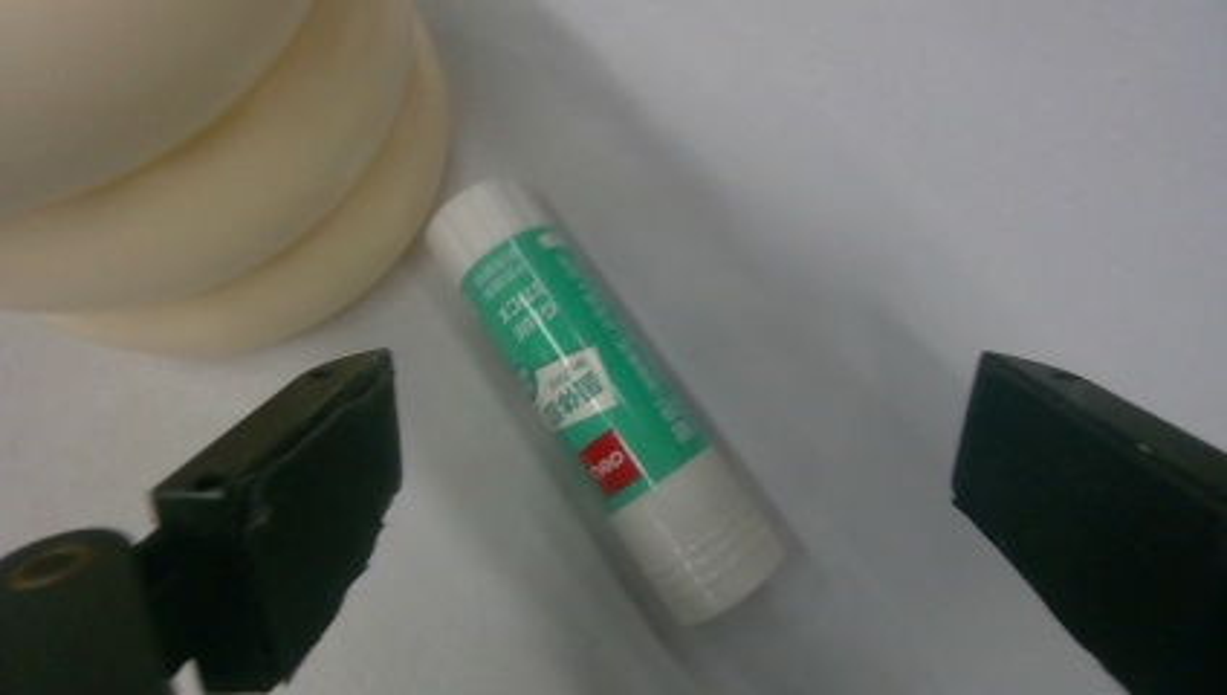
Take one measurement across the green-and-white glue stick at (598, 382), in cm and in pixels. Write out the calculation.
Actual size ~ 9.5 cm
Opposite edges: (470, 189), (742, 599)
Size in the image = sqrt((742 - 470)**2 + (599 - 189)**2) = 492 px
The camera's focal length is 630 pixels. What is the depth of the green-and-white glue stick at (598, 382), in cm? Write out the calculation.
Distance from the camera = focal length * actual size / size in the image = 630 * 9.5 / 492 = 12.2 cm
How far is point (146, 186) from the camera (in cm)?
8.1
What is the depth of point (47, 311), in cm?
9.8
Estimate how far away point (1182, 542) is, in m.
0.060
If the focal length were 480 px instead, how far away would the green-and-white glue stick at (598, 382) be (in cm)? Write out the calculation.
Distance from the camera = focal length * actual size / size in the image = 480 * 9.5 / 492 = 9.3 cm
